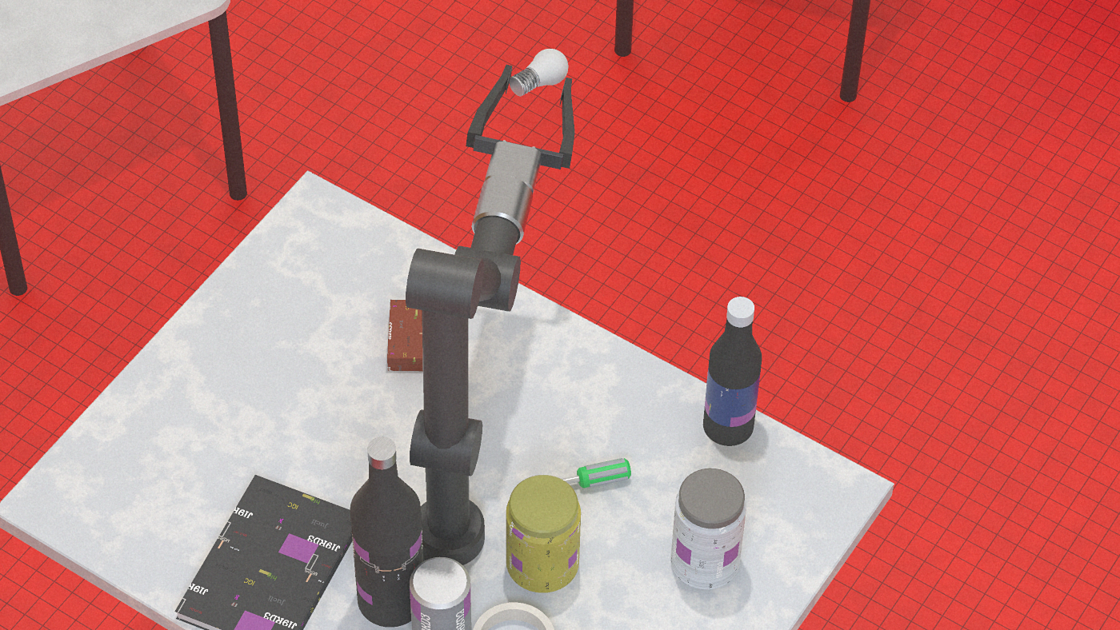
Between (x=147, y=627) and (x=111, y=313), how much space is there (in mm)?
567

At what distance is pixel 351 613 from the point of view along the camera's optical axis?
127.29 inches

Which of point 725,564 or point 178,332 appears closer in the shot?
point 725,564

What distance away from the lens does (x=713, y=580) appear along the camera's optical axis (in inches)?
127.40

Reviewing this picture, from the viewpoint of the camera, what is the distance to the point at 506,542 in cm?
322.2

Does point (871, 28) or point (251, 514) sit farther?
point (871, 28)

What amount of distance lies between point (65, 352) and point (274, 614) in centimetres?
128.7

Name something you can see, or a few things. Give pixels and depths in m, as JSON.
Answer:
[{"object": "bulb", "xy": [541, 72], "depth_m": 3.331}]

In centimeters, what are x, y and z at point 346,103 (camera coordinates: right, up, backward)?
(-34.8, 34.5, -469.9)

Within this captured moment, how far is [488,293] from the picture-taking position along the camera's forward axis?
305.9 cm

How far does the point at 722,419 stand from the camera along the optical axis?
131.29 inches

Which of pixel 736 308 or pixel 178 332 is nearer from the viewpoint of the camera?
pixel 736 308

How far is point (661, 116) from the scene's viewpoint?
469.2 cm

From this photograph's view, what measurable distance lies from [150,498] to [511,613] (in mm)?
447

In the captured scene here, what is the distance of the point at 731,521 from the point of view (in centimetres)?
315.6

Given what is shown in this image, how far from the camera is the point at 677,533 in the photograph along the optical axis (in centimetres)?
320.1

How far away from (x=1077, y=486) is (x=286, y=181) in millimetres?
1331

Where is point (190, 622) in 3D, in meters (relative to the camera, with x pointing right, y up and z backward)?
(-0.413, -0.344, -3.222)
